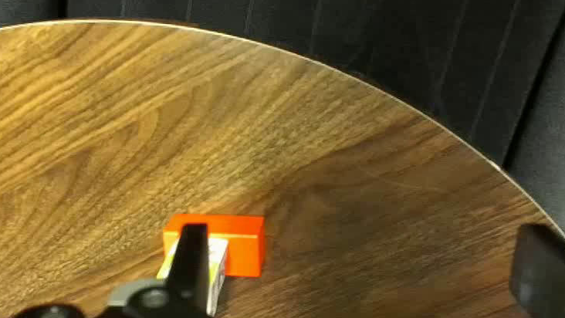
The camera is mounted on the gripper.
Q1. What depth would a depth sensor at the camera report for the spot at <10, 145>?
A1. Approximately 36.6 centimeters

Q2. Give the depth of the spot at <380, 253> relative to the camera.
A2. Approximately 36.7 centimeters

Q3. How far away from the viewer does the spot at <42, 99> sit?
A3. Approximately 35.4 centimeters

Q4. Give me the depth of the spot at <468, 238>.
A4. Approximately 35.8 centimeters

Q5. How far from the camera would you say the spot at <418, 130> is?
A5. Approximately 33.9 centimeters

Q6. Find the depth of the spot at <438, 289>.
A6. Approximately 37.2 centimeters

